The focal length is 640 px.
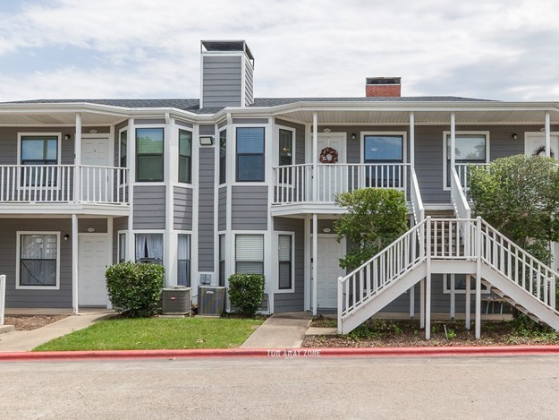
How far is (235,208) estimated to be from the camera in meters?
17.1

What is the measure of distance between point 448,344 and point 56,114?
11.3m

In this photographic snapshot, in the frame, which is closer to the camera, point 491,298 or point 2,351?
point 2,351

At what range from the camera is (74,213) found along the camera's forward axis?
636 inches

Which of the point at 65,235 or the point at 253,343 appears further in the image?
the point at 65,235

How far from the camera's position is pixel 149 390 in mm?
8380

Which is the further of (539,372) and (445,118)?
(445,118)

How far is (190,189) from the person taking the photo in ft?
58.0

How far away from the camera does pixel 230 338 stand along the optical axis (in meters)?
12.3

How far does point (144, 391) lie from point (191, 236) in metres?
9.51

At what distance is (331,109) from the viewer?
53.2 feet

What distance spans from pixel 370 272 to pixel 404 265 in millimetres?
1214

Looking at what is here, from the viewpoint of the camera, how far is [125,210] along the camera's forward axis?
1693 cm

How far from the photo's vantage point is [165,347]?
11418mm

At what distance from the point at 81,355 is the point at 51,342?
1.39 metres

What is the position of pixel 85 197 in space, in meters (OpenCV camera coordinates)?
(-5.15, -0.33, 16.60)

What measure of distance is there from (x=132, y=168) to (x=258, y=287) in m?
4.83

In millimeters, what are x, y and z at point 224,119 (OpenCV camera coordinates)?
(-1508, -2488, 17358)

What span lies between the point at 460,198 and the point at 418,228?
276cm

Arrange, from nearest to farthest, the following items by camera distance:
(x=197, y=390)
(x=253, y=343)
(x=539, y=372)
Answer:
1. (x=197, y=390)
2. (x=539, y=372)
3. (x=253, y=343)

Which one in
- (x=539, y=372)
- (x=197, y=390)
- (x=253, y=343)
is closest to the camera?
(x=197, y=390)

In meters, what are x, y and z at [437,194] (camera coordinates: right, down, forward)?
(4.31, -0.43, 17.63)

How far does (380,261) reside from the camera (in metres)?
13.3
